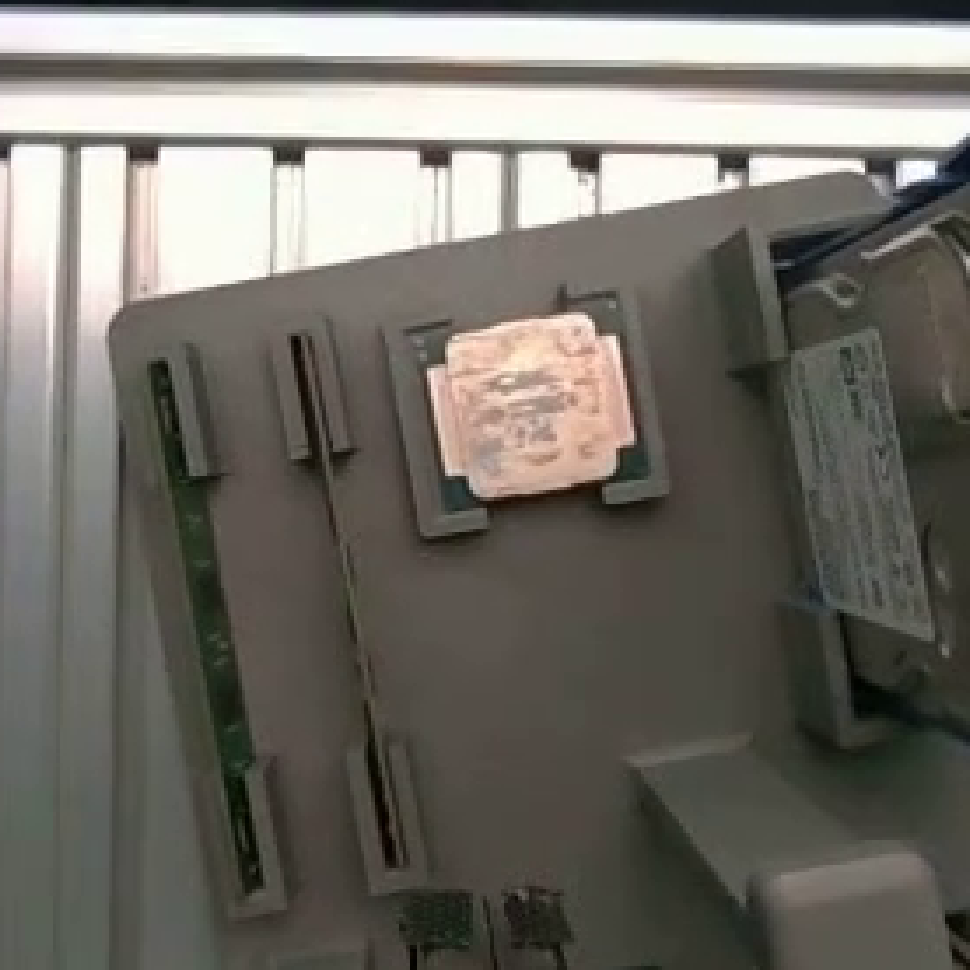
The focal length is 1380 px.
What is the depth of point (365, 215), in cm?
37.2
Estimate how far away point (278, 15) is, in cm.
37.3
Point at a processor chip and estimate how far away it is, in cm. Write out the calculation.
Location: (534, 393)
Opposite edges: (434, 423), (624, 392)
Span in pixels = sqrt((624 - 434)**2 + (423 - 392)**2) = 193 px
Actual span ~ 4.9 cm
Depth = focal length * actual span / span in pixels = 1380 * 4.9 / 193 = 35.0 cm
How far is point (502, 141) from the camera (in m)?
0.371
